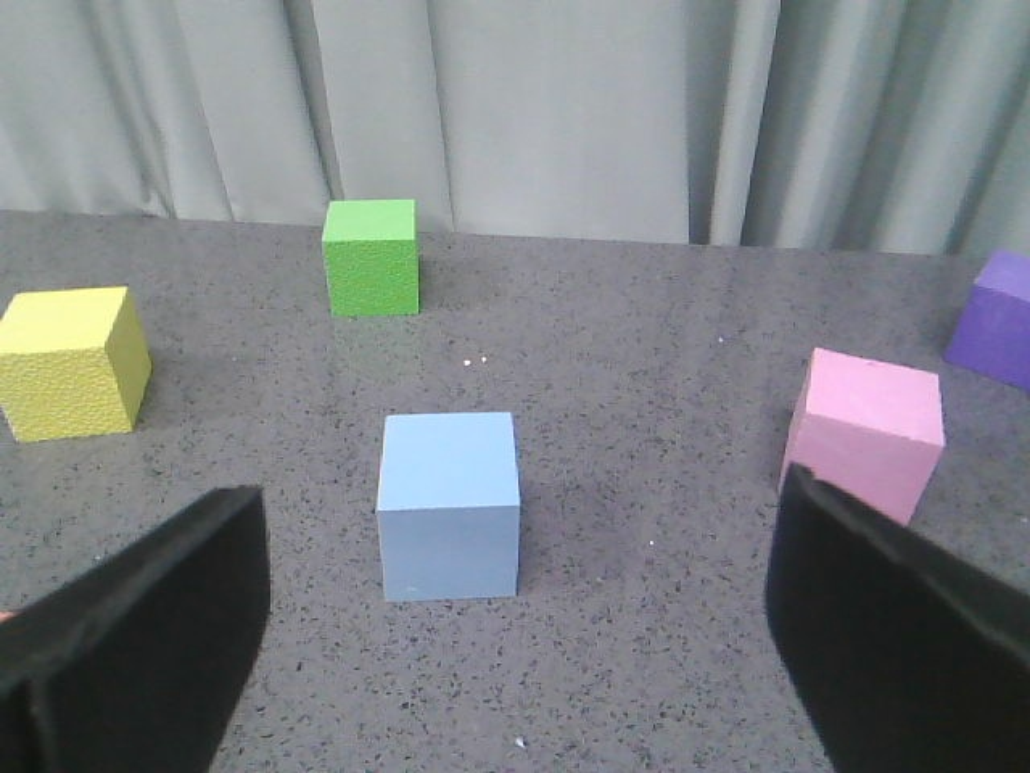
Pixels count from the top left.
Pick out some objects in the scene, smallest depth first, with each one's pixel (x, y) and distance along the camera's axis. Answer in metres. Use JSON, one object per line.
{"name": "light blue box", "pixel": [448, 506], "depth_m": 0.328}
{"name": "pink box", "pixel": [873, 430], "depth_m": 0.376}
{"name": "yellow box", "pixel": [74, 363], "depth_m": 0.417}
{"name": "purple box", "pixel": [992, 337], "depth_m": 0.497}
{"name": "green box", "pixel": [370, 250], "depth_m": 0.521}
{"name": "white curtain", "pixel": [865, 124], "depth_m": 0.632}

